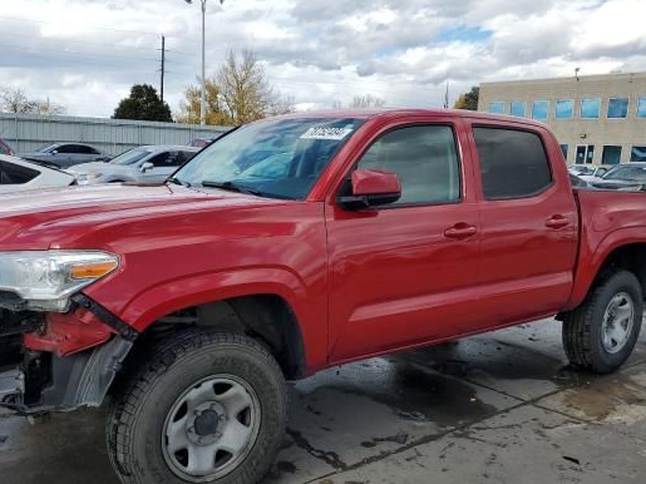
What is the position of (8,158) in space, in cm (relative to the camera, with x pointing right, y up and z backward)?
(-401, 106, -820)

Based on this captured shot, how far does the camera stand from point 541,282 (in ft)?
14.4

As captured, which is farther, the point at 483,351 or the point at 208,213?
the point at 483,351

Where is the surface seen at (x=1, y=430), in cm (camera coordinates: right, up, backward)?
(-187, -110, -372)

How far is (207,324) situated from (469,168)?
6.08 ft

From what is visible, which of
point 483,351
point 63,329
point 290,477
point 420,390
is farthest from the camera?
point 483,351

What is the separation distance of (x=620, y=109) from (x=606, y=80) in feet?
8.52

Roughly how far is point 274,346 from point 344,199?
32.8 inches

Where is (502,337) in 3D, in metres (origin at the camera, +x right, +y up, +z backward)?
(1.67, -0.90, -6.17)

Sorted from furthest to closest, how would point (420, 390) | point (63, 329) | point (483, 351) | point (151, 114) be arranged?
point (151, 114)
point (483, 351)
point (420, 390)
point (63, 329)

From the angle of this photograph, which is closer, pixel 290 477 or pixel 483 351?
pixel 290 477

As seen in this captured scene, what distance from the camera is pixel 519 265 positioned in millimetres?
4206

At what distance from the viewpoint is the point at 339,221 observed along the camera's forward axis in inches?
130

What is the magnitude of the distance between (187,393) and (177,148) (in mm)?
13326

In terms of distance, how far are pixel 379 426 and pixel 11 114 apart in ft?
87.7

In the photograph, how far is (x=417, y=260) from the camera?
3607 millimetres

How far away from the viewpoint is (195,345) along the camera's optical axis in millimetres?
2829

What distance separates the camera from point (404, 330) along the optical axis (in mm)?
3676

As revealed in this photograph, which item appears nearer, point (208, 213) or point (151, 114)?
point (208, 213)

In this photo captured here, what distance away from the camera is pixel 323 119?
3.93 m

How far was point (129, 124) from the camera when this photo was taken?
29.3 meters

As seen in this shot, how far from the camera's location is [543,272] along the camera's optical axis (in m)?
4.40

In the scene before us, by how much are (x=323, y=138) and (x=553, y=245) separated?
1787 mm
